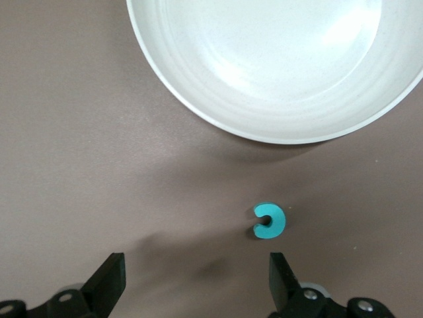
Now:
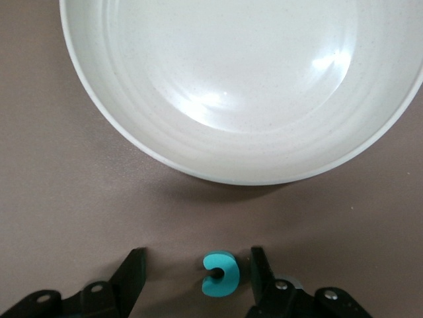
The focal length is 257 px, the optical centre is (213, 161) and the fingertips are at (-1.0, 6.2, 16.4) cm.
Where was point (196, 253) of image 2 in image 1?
[245, 206]
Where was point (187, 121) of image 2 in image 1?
[234, 93]
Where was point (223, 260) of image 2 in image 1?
[271, 209]
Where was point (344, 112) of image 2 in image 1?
[370, 79]
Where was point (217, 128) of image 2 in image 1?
[260, 98]
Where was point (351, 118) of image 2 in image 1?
[376, 83]
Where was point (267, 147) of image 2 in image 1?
[304, 112]
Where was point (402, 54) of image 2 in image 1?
out of view
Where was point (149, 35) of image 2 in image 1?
[196, 18]
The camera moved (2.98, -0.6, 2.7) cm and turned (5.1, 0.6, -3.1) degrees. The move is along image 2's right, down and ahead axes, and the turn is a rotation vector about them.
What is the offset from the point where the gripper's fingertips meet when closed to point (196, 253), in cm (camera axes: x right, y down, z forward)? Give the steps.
Same point in image 1: (245, 206)
Lens distortion: small
With the camera's turn undone = (245, 206) rotated by (-5.1, -0.6, 3.1) degrees = (240, 232)
Shift in x = 240 - 196 = 44 px
Pixels from centre = 240 - 213 = 27 px
Depth = (focal length · move right - pixels from centre · move ahead) / shift = (257 · 2.98 - 27 · 2.7) / 44 = (765.86 - 72.9) / 44 = 692.96 / 44 = 15.7 cm
Right of the camera = (x - centre x) · depth / focal length = (196 - 213) · 15.7 / 257 = -1.0 cm
Down from the camera = (y - centre y) · depth / focal length = (253 - 161) · 15.7 / 257 = 5.6 cm
From the fingertips = (right, down, depth) - fingertips = (-1.0, 5.6, 15.7) - (-1.0, 6.2, 16.4) = (0.0, -0.6, -0.7) cm
Between the fingers? yes
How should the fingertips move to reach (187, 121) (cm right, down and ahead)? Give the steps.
Same point in image 1: (234, 93)
Lens distortion: small
With the camera's turn undone = (234, 93) rotated by (-5.1, -0.6, 3.1) degrees = (234, 118)
Shift in x = 234 - 187 = 47 px
Pixels from centre = 234 - 213 = 21 px
Depth = (focal length · move right - pixels from centre · move ahead) / shift = (257 · 2.98 - 21 · 2.7) / 47 = (765.86 - 56.7) / 47 = 709.16 / 47 = 15.1 cm
Right of the camera = (x - centre x) · depth / focal length = (187 - 213) · 15.1 / 257 = -1.5 cm
Down from the camera = (y - centre y) · depth / focal length = (121 - 161) · 15.1 / 257 = -2.4 cm
From the fingertips = (right, down, depth) - fingertips = (-1.5, -2.4, 15.1) - (-1.0, 6.2, 16.4) = (-0.5, -8.6, -1.3) cm
Between the fingers? no
